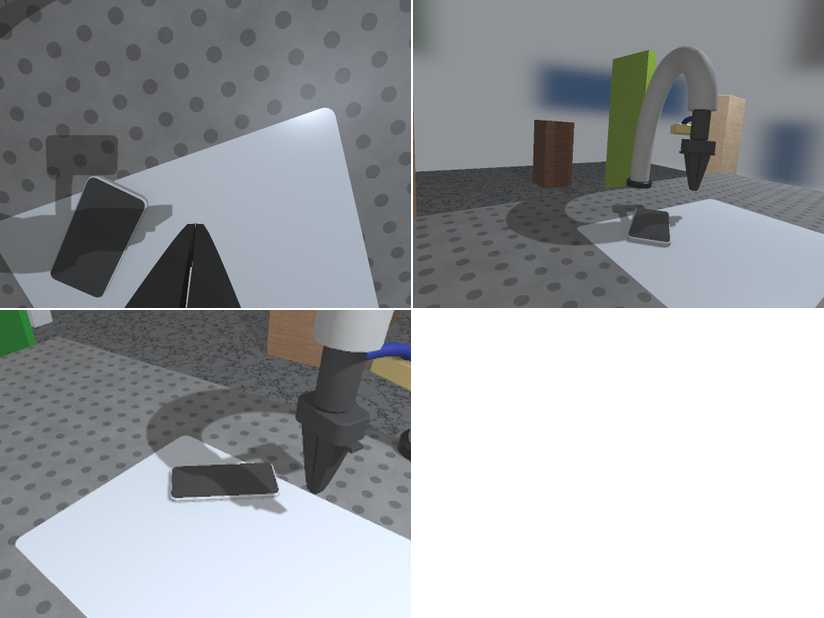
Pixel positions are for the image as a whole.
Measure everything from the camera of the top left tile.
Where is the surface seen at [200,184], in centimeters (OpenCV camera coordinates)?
(-0.7, 3.7, 19.7)

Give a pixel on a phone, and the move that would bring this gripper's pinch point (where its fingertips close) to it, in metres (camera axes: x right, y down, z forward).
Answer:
[98, 235], offset (-0.124, 0.035, 0.060)

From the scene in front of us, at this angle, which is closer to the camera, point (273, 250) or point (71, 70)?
point (71, 70)

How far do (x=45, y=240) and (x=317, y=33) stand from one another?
1.335 feet

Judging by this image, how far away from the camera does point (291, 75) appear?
17.5 cm

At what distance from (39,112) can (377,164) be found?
1.299 feet

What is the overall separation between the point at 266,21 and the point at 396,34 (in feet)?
0.44

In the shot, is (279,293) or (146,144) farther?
(279,293)

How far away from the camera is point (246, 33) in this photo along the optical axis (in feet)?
0.56

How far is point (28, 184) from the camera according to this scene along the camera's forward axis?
7.97 inches

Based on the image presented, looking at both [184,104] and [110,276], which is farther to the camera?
[110,276]

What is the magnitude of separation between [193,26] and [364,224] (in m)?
0.30

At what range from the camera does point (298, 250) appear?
0.21 meters

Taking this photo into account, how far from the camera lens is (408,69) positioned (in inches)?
6.74

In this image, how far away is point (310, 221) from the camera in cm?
20.2

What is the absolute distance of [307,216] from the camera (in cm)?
20.1

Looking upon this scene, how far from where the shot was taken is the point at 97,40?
17.4 cm

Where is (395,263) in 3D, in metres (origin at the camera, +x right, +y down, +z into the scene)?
(0.243, 0.140, 0.209)
